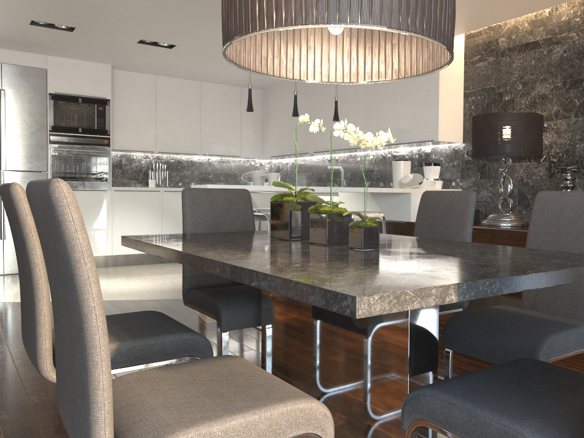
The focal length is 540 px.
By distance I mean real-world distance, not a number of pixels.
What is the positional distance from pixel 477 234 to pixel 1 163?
5.23m

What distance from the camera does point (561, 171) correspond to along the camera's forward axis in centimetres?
398

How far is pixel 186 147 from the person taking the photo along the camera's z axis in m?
7.69

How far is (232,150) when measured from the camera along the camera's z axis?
8.03 metres

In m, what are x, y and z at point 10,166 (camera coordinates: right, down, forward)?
(-3.11, -0.59, 6.42)

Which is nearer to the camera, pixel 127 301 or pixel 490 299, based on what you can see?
pixel 490 299

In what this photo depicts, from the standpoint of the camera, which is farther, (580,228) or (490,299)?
(490,299)

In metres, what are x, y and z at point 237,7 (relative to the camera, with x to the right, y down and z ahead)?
(-0.16, -0.64, 1.66)

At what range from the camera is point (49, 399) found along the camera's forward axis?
8.52ft

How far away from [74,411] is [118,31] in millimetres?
5049

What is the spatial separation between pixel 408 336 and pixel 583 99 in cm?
362

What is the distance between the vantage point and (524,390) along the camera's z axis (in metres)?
1.21

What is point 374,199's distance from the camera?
214 inches

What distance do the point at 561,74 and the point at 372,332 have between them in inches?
147

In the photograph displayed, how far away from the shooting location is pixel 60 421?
92.6 inches

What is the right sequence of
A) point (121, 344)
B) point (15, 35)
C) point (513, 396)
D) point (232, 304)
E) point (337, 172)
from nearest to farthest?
1. point (513, 396)
2. point (121, 344)
3. point (232, 304)
4. point (15, 35)
5. point (337, 172)

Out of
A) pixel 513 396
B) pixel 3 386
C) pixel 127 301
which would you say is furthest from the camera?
pixel 127 301

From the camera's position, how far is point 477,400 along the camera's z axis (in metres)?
1.16

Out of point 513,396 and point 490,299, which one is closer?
point 513,396

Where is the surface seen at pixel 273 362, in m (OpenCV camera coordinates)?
(-0.07, 0.57, 2.19)

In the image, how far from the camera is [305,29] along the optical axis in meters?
1.57

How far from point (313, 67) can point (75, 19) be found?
3.89 meters

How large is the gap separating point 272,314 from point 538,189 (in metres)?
3.33
